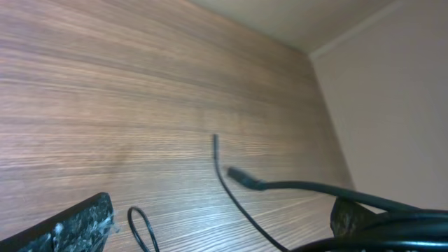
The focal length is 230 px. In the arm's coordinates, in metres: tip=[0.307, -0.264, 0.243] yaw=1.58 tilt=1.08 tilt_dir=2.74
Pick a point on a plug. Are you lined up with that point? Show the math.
Plug: pixel (241, 177)
Spot straight below the gripper: (98, 230)
Gap right in the picture ≈ 0.240 m
Gap up in the picture ≈ 0.107 m
Picture right, in the arm's axes = (cos(yaw), sin(yaw)) = (cos(1.58), sin(1.58)) = (-0.009, 1.000)
Picture up, in the arm's axes = (-sin(yaw), cos(yaw)) = (-1.000, -0.009)
Move = gap right · picture right + gap up · picture up = 0.240 · (-0.009, 1.000) + 0.107 · (-1.000, -0.009) = (-0.109, 0.239) m
New position = tip + move = (0.307, -0.264) + (-0.109, 0.239) = (0.198, -0.025) m
Length of the move = √((-0.109)² + 0.239²) = 0.263 m
Lined up (within 0.02 m)? 0.263 ≥ 0.02, so no
